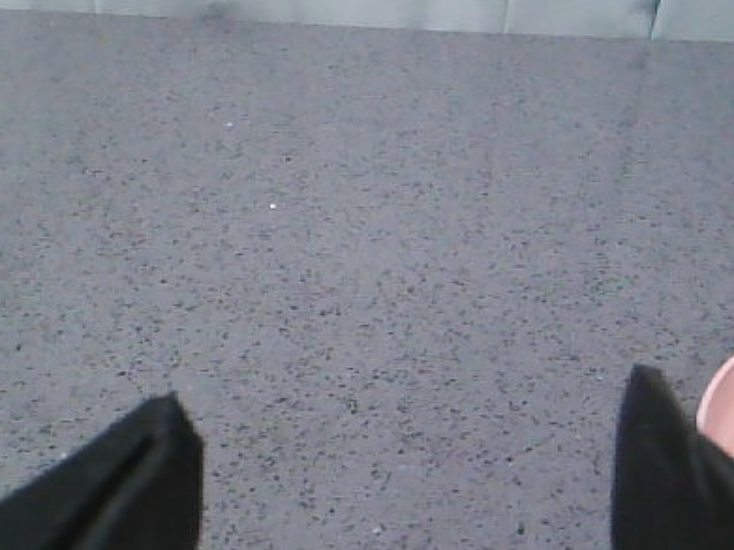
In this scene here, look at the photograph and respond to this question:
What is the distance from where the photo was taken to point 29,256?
459 millimetres

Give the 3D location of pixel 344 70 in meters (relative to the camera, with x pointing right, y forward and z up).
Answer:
(-0.016, 0.655, 0.145)

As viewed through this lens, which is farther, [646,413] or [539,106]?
[539,106]

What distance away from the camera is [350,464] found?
1.136 feet

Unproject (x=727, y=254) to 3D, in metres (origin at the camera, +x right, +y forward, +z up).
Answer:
(0.185, 0.462, 0.011)

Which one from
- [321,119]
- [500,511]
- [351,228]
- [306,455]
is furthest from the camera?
[321,119]

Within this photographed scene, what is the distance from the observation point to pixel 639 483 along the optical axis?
4.21 inches

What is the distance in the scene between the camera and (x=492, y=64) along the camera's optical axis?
0.665 meters

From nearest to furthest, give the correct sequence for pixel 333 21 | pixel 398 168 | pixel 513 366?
1. pixel 513 366
2. pixel 398 168
3. pixel 333 21

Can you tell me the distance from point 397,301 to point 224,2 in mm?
388

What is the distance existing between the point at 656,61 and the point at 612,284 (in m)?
0.303

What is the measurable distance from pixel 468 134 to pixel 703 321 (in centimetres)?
21.2

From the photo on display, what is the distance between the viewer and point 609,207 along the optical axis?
1.640 feet

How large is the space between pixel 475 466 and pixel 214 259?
7.09 inches

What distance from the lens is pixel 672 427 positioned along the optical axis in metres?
0.102

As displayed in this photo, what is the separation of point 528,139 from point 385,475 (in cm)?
29.2

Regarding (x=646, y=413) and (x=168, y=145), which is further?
(x=168, y=145)

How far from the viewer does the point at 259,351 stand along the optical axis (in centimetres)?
40.0

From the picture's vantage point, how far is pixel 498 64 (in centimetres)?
66.5

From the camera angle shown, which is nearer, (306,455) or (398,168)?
(306,455)

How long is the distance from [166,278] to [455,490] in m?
0.185

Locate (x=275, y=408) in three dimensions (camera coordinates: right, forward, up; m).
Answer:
(-0.036, 0.371, -0.053)

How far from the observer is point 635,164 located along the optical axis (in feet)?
1.781
